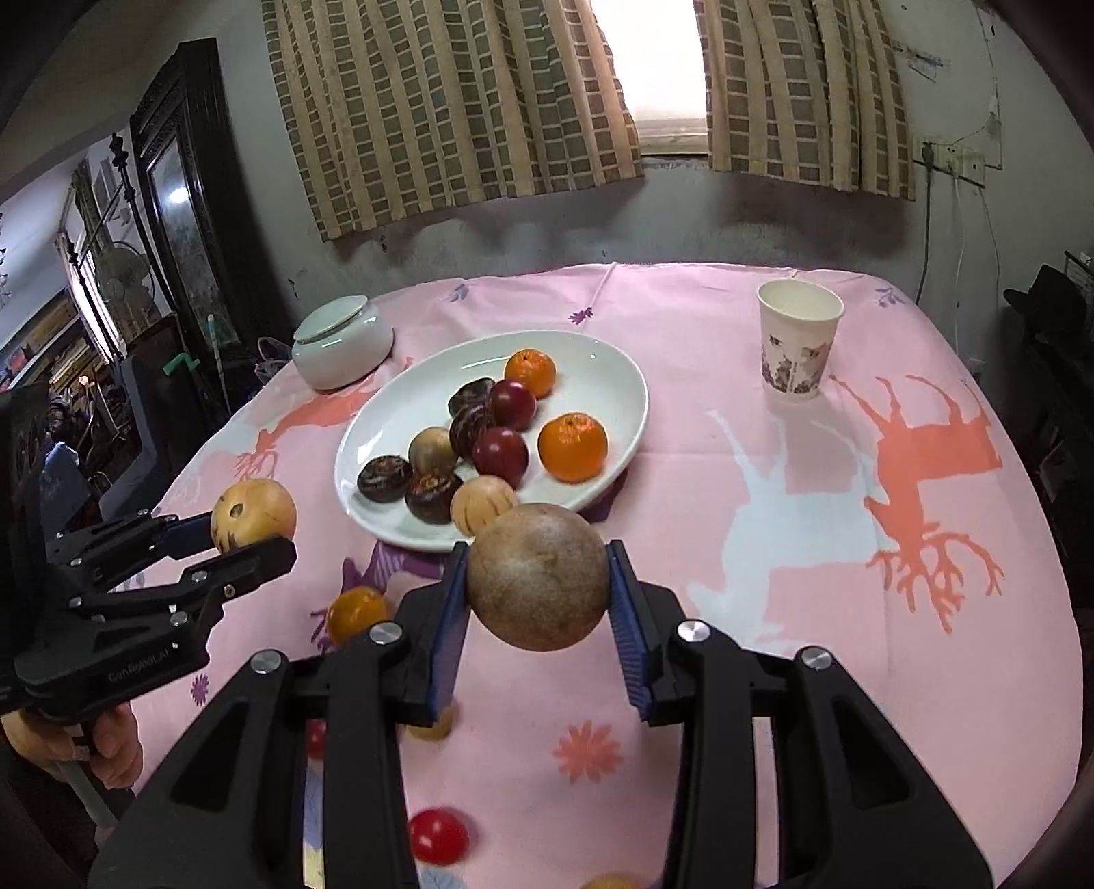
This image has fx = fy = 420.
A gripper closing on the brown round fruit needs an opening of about 0.04 meters.
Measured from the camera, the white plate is 0.34 meters away.
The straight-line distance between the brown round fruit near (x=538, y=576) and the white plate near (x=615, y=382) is 0.26 meters.
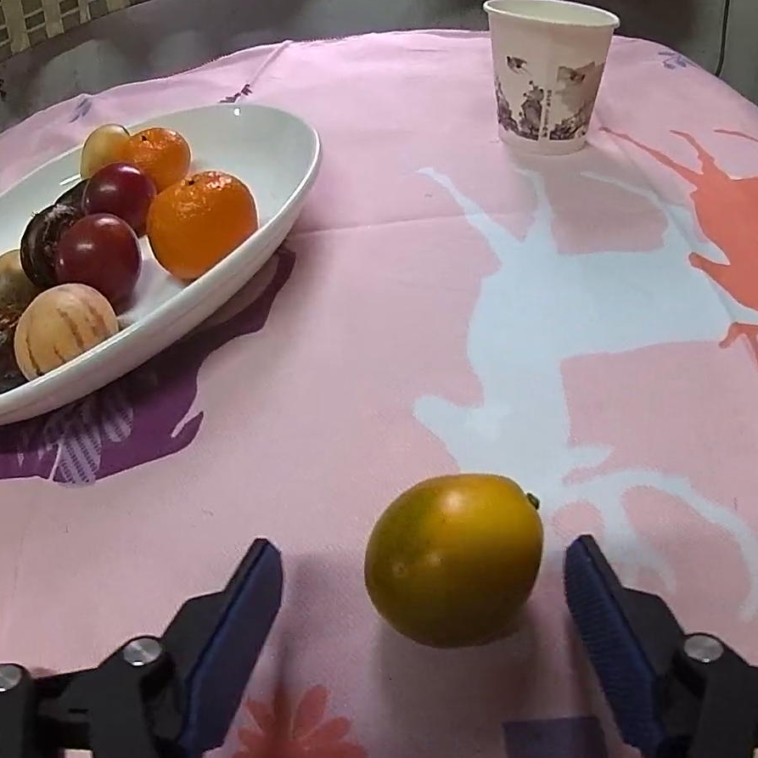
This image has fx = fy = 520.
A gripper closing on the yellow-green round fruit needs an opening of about 0.04 meters.
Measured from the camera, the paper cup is 0.22 meters away.
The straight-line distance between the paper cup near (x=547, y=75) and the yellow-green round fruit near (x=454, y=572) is 0.24 meters.
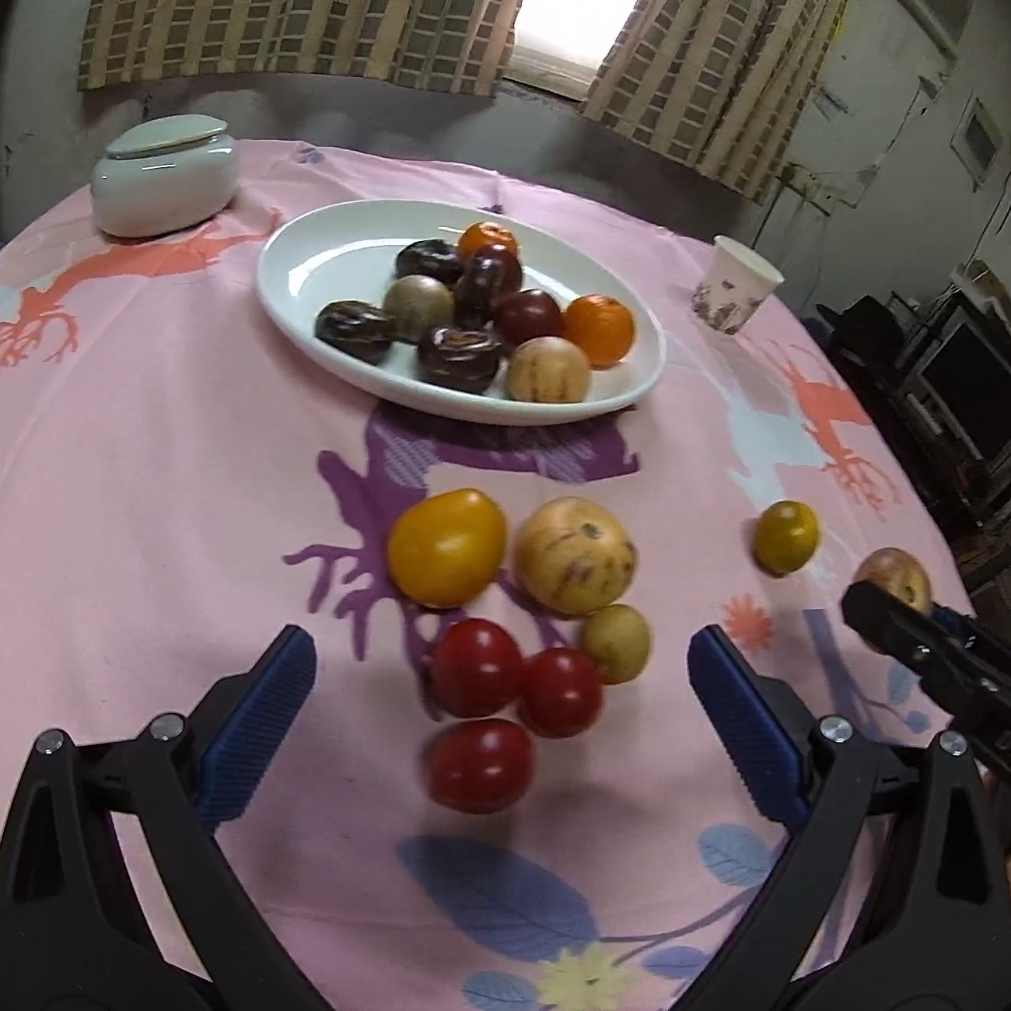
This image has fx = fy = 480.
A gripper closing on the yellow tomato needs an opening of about 0.04 meters.
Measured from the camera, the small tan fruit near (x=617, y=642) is 0.16 meters away.
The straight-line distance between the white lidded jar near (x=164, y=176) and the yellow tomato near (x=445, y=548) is 0.35 meters.
